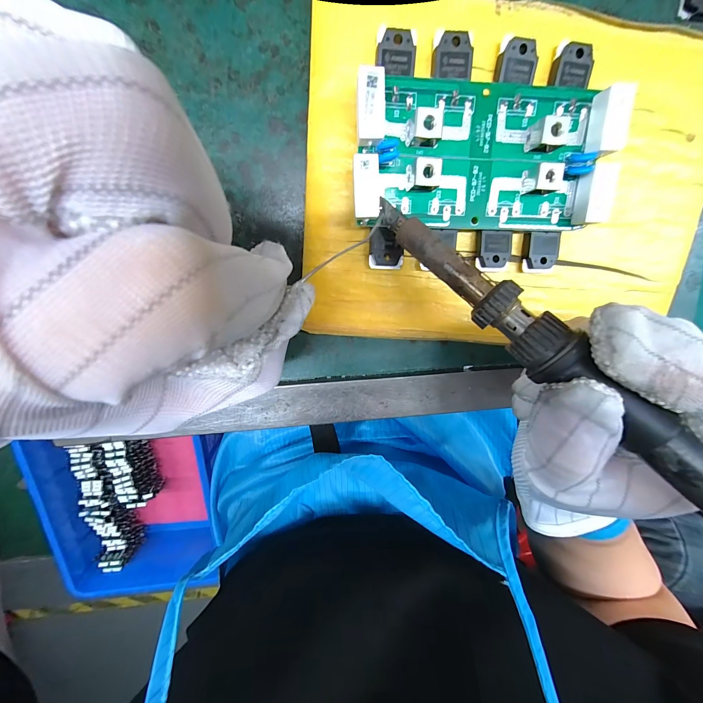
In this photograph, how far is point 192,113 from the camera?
0.439 ft

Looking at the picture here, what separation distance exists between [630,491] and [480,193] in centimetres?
13.0

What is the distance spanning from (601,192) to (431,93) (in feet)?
0.26

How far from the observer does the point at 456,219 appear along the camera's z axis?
13.4cm

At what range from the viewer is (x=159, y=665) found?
4.62 inches

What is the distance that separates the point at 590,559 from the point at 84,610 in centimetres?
167.8

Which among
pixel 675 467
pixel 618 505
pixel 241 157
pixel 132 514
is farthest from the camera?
pixel 132 514

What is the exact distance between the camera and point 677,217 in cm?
15.0

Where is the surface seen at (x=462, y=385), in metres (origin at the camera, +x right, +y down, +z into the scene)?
(0.063, 0.019, 0.173)

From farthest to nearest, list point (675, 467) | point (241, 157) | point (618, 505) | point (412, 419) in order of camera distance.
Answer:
1. point (412, 419)
2. point (241, 157)
3. point (618, 505)
4. point (675, 467)

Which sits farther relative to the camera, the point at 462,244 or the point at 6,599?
the point at 6,599

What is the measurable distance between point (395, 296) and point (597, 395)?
89 mm

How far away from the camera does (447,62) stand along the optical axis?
0.12 metres

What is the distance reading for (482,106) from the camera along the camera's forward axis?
0.405 feet

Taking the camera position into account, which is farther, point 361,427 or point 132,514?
point 132,514

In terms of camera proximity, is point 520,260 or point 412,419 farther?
point 412,419

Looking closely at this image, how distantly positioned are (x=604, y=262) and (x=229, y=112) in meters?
0.19

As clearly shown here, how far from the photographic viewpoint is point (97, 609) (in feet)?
3.63

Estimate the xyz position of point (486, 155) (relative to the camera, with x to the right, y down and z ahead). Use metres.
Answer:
(0.057, -0.082, 0.128)

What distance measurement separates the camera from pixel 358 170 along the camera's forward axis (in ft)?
0.39

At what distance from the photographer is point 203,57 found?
0.13m

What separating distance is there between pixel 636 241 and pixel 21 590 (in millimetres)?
1822

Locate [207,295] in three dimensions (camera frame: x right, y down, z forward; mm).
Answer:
(-21, -8, 46)
